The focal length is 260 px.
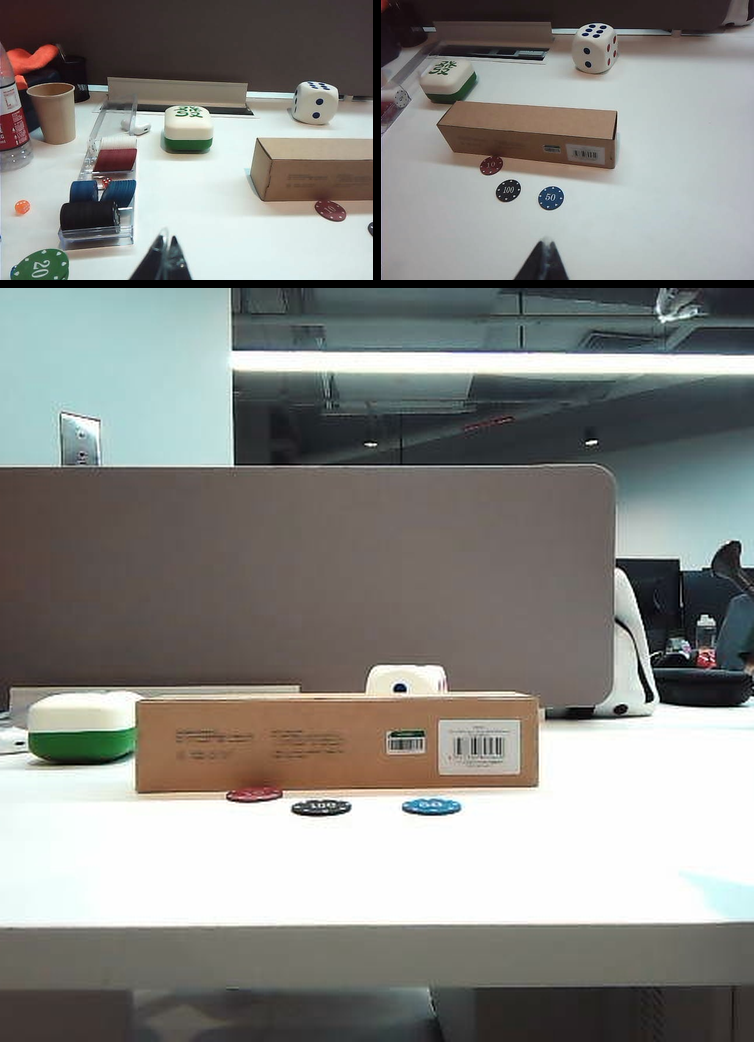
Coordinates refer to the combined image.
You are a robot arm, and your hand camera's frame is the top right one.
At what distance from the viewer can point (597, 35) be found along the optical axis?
0.560 m

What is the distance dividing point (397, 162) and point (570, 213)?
334 mm

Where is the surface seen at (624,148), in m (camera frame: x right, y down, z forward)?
(0.090, 0.016, 0.447)

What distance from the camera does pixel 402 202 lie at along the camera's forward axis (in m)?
0.421

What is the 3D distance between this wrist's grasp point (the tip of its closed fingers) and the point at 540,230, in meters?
0.284

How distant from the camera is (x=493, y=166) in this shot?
1.472ft

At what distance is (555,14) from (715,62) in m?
0.414

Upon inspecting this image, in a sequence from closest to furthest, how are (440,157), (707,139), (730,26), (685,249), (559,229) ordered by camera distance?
(685,249) < (559,229) < (707,139) < (440,157) < (730,26)

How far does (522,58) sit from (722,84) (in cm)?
46.5

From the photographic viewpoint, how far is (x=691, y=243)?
0.332 meters

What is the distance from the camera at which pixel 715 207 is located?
36.0 centimetres

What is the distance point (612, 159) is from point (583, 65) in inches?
11.14

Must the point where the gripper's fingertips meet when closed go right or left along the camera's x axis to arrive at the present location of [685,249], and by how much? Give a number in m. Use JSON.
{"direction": "right", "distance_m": 0.149}

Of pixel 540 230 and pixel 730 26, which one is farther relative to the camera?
pixel 730 26

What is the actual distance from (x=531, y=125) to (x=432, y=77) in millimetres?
290

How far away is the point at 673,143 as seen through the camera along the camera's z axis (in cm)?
44.3

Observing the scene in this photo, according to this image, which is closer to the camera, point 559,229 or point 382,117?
point 559,229

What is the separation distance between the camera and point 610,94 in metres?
0.550

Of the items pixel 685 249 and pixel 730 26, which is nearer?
pixel 685 249

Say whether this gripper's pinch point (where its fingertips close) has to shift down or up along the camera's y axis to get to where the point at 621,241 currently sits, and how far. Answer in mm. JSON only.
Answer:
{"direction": "down", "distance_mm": 95}

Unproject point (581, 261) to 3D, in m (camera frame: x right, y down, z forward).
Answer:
(0.014, 0.152, 0.331)

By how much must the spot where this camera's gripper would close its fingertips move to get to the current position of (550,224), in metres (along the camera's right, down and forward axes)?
(-0.020, 0.081, 0.273)

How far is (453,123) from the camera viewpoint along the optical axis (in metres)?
0.434

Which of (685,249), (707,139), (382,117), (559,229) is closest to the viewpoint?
(685,249)

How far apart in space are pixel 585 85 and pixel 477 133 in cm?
25.9

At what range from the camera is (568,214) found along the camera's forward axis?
375 millimetres

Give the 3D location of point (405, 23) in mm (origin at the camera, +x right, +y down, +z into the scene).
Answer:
(-484, -338, 775)
